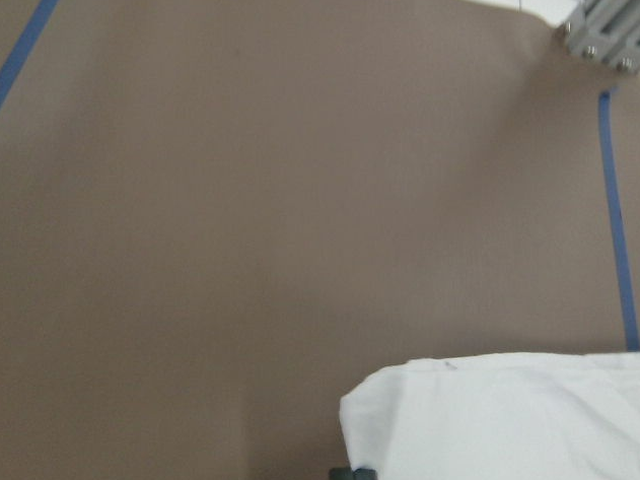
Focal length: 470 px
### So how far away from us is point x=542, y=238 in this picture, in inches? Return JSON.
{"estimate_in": 12.0}

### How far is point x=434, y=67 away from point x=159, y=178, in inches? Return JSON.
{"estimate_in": 8.4}

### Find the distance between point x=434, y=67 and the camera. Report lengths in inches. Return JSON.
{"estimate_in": 13.7}

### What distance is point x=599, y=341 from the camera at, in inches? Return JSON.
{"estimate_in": 11.2}

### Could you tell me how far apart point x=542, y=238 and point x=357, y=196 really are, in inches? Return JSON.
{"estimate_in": 4.9}

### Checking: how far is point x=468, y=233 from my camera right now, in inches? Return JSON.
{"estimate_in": 11.6}

